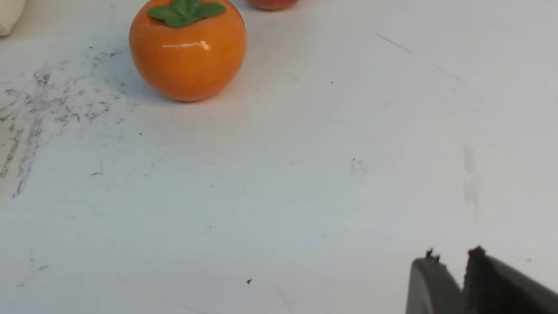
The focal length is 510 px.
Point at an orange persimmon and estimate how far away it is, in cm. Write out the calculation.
Position in the image: (187, 35)
Opposite edges: (148, 1), (228, 82)
Size in pixels = sqrt((228 - 148)^2 + (82 - 1)^2) = 114 px
True size: about 8.0 cm
Depth = focal length * true size / size in pixels = 510 * 8.0 / 114 = 35.8 cm
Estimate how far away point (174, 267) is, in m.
0.267
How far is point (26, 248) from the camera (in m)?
0.280
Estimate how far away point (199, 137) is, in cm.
34.4
